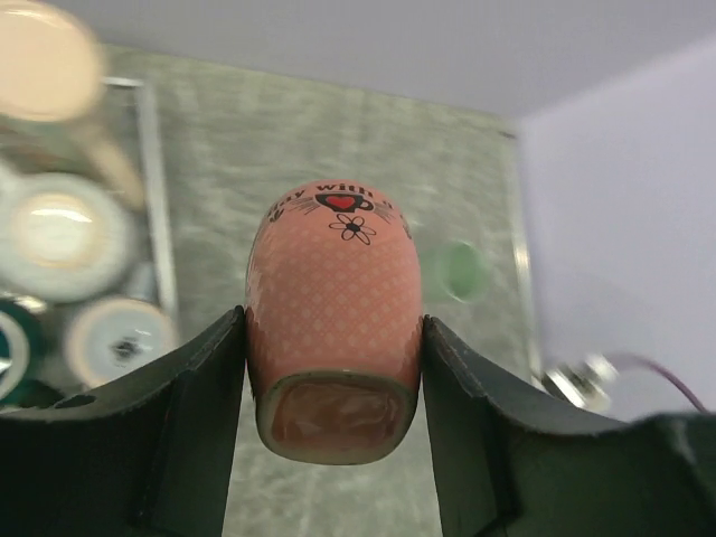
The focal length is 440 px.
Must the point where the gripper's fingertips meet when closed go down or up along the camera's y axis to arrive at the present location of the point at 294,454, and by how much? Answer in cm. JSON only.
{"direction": "down", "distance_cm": 3.8}

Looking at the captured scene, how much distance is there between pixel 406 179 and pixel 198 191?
0.310m

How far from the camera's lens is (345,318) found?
11.8cm

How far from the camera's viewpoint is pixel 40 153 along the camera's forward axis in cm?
29.3

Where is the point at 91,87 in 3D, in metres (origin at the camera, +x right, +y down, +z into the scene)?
(-0.164, -0.113, 0.267)

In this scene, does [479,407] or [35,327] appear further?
[35,327]

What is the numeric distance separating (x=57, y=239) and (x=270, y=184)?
272 millimetres

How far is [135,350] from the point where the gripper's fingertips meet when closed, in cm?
22.4

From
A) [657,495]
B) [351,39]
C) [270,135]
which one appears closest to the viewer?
[657,495]

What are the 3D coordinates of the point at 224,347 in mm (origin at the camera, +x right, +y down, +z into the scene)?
(-34, 19, 111)

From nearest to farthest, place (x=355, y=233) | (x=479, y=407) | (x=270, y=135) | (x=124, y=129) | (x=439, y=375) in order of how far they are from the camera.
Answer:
1. (x=479, y=407)
2. (x=439, y=375)
3. (x=355, y=233)
4. (x=124, y=129)
5. (x=270, y=135)

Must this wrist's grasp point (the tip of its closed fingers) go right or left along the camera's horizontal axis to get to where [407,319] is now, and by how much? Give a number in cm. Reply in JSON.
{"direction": "right", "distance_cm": 2.1}

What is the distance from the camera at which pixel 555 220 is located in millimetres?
805

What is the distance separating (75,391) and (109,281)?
89 millimetres

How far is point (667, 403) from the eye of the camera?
0.682 metres

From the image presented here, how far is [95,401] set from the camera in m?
0.074

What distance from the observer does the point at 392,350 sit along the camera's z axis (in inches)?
4.72

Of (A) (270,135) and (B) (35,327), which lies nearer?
(B) (35,327)

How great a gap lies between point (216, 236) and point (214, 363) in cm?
41.3

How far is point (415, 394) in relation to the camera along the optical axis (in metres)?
0.127

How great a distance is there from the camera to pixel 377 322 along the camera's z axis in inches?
4.74

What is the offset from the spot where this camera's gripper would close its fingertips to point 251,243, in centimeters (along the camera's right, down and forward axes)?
(-11.7, -5.0, 36.4)

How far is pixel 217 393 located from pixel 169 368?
1.4cm

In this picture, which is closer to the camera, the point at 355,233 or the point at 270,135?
the point at 355,233

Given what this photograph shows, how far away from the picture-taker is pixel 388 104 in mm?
653

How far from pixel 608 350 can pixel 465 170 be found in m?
0.395

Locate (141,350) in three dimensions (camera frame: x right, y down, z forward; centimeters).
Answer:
(-15.4, 5.7, 31.1)
